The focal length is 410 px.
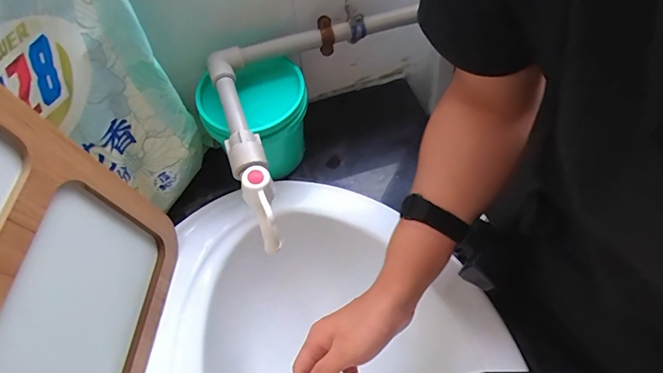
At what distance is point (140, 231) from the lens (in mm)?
453

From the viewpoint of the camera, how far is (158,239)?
47.7 cm

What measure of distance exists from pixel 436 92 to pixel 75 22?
43.5cm

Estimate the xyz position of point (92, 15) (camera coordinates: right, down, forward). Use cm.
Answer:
(-21.4, -15.3, 36.4)

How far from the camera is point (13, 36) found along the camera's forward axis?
370mm

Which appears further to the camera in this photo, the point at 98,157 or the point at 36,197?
the point at 98,157

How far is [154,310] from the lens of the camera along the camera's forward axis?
0.46m

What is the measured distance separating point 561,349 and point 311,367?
0.794 ft

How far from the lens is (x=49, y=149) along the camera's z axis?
338 mm

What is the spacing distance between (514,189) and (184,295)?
38.2 cm

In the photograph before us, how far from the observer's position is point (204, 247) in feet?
1.67

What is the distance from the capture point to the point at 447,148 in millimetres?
416

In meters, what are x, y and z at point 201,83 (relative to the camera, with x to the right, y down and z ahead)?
(-0.156, -0.122, 0.491)

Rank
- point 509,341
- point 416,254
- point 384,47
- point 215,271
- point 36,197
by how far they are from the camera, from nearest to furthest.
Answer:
1. point 36,197
2. point 416,254
3. point 509,341
4. point 215,271
5. point 384,47

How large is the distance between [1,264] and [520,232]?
1.481ft

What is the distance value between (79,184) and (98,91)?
9.5cm

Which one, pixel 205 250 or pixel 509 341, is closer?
pixel 509 341

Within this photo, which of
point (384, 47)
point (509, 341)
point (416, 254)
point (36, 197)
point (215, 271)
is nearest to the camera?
point (36, 197)

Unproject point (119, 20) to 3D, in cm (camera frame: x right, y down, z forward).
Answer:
(-19.3, -15.2, 37.3)

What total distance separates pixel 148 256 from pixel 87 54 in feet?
0.72

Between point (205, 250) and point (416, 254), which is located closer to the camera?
point (416, 254)

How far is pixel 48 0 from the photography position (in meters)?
0.36

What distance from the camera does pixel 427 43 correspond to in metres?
0.63
